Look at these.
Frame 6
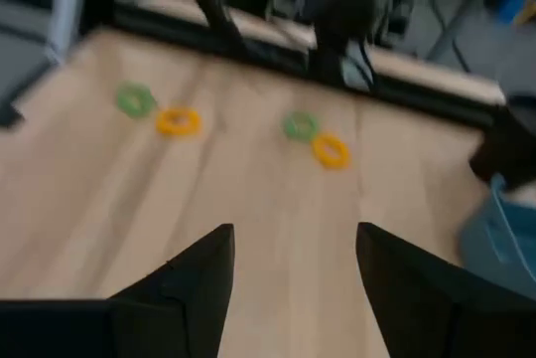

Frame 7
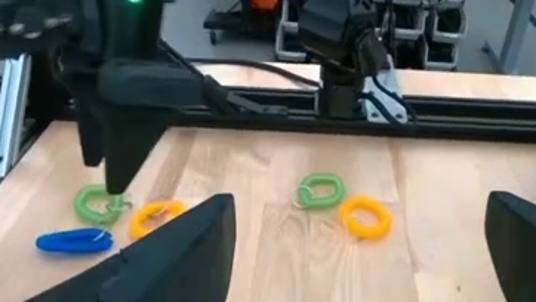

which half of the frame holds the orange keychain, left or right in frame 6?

Left

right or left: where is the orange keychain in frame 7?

Right

